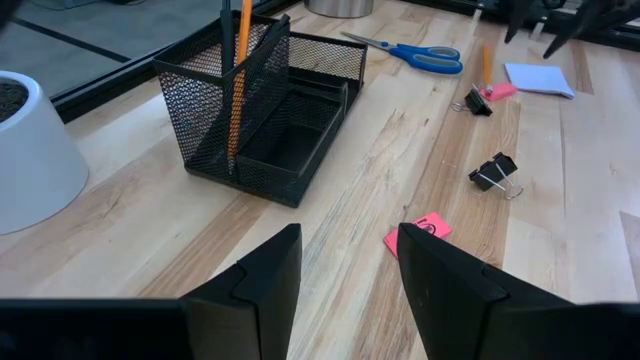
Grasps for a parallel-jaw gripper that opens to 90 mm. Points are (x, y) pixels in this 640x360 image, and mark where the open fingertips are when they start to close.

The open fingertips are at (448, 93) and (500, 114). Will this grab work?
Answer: No

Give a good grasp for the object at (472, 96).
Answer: [[463, 90], [491, 121]]

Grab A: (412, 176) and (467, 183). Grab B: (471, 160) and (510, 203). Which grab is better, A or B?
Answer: B

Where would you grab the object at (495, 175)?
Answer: [[453, 162], [526, 197]]

